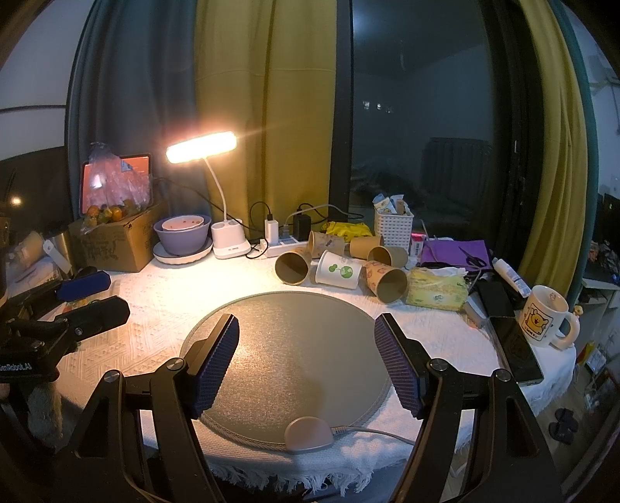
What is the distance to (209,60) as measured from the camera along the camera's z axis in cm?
40.8

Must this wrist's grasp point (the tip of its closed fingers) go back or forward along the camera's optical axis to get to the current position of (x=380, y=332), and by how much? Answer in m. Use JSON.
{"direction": "back", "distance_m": 0.021}

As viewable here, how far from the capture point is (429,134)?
0.722 metres

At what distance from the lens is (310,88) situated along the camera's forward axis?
0.489 metres

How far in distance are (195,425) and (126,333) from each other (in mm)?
221

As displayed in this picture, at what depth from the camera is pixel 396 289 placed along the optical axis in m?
0.444

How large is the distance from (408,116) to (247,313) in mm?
784

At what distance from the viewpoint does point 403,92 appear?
0.628 meters

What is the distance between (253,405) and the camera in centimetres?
23.4

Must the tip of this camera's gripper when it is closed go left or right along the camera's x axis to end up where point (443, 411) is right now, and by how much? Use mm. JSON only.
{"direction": "right", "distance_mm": 38}

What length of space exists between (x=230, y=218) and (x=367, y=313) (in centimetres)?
44.7

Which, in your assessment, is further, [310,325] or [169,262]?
[169,262]

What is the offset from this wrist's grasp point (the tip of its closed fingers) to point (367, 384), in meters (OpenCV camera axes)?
(0.077, 0.131, 0.136)

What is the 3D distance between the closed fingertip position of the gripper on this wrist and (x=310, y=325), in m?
0.260

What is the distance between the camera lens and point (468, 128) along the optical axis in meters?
0.749

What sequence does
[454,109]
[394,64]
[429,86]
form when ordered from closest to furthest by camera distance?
[394,64] → [429,86] → [454,109]

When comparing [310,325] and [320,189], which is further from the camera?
[320,189]

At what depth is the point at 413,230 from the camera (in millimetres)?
634

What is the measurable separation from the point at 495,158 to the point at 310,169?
93.1cm

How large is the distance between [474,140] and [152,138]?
4.073ft

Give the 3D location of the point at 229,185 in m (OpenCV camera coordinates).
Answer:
(-0.204, -0.181, 0.590)

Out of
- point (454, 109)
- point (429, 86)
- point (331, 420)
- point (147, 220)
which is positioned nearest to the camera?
point (331, 420)

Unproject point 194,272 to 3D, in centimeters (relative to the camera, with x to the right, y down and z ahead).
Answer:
(-26.6, 4.6, 51.9)

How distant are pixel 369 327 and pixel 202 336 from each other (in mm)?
268

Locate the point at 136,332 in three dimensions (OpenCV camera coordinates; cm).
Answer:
(-29.1, 13.5, 31.5)

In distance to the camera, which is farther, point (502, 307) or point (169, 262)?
point (169, 262)

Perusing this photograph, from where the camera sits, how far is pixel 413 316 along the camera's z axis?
388mm
